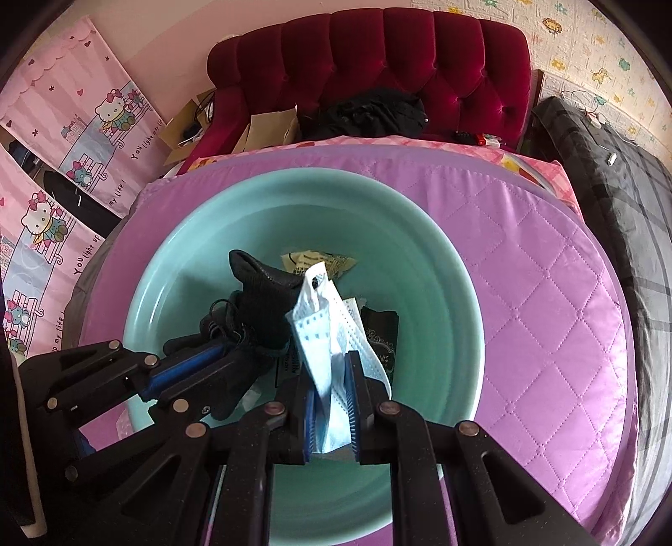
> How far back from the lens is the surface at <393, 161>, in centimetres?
28.6 cm.
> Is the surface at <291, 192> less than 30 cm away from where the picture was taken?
Yes.
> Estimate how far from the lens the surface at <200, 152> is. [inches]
29.5 in.
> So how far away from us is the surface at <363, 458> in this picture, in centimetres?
6.6 cm.
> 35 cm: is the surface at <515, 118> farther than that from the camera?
Yes.
